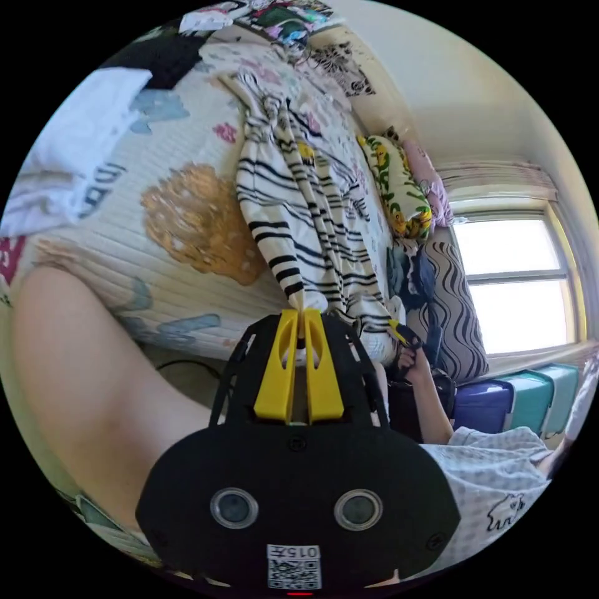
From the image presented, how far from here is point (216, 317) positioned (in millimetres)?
277

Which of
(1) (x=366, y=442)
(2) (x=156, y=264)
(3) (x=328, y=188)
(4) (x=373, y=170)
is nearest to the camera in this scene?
(1) (x=366, y=442)

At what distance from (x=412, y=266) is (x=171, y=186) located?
148.5cm

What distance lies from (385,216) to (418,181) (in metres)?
0.568

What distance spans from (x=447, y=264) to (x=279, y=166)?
5.994ft

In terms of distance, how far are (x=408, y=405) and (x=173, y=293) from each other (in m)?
1.290

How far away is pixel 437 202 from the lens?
1325 mm

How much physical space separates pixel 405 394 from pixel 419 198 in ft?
5.603

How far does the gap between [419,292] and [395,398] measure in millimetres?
816

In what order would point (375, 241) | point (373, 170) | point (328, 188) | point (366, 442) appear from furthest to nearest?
point (373, 170) > point (375, 241) > point (328, 188) > point (366, 442)

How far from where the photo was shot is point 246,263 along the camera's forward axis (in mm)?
309

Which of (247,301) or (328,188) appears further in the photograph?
(328,188)

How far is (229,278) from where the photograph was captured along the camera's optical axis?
11.33 inches

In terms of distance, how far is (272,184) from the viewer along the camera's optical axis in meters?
0.343

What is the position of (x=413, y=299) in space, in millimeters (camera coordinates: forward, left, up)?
(1282, -924, 60)

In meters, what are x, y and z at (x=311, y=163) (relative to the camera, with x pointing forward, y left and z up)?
(0.474, -0.033, 0.479)

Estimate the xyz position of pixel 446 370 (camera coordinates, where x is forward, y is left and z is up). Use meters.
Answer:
(1.145, -1.249, -0.557)

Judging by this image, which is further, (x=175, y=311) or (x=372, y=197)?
(x=372, y=197)

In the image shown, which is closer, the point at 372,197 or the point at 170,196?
the point at 170,196

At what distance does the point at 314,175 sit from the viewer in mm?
476

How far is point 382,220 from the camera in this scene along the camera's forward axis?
4.275 ft

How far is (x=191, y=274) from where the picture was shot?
0.236 meters

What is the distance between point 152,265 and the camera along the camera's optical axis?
0.611ft
